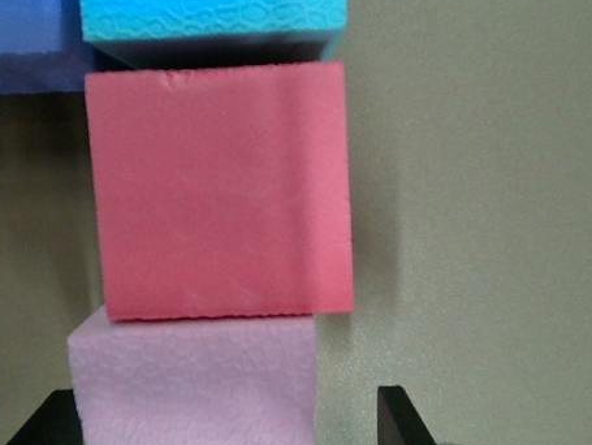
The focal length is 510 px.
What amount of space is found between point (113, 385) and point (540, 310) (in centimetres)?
15.0

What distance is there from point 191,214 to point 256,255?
0.02 metres

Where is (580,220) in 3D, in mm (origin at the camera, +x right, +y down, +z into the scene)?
(101, -1, 185)

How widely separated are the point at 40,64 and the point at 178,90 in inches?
1.52

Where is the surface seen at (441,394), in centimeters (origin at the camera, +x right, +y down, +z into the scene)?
(5.4, 6.4, 19.2)

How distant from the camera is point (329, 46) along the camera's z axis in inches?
5.00

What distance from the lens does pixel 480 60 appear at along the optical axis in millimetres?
175

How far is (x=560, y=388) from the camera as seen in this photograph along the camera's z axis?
0.19 m

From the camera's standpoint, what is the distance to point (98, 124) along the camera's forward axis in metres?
0.11

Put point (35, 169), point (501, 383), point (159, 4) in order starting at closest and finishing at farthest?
1. point (159, 4)
2. point (35, 169)
3. point (501, 383)

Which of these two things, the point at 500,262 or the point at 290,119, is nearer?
the point at 290,119

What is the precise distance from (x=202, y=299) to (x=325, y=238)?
0.03 m

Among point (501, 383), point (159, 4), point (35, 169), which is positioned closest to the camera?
point (159, 4)

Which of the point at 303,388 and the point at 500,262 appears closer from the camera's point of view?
the point at 303,388

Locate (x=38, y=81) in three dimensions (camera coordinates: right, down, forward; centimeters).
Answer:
(-7.6, -4.2, 14.2)

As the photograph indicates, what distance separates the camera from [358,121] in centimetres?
17.6

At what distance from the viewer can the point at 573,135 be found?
181 mm

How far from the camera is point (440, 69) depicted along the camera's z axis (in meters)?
0.17

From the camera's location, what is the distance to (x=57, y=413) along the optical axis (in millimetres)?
131

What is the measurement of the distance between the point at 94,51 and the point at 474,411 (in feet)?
0.58

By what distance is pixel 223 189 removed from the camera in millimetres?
116

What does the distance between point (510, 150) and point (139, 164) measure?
0.13 m

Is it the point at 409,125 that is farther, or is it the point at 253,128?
the point at 409,125
